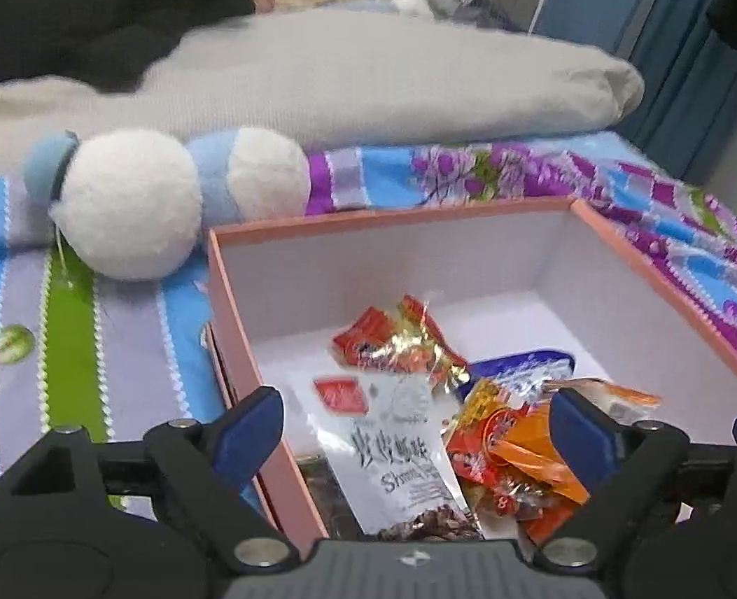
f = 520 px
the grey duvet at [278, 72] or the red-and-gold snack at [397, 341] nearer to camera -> The red-and-gold snack
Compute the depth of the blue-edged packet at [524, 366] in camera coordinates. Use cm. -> 41.8 cm
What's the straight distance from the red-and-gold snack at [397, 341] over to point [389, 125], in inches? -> 13.1 in
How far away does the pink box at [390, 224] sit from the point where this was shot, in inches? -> 15.3 in
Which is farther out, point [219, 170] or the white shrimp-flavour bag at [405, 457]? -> Point [219, 170]
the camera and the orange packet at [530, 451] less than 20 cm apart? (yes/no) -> No
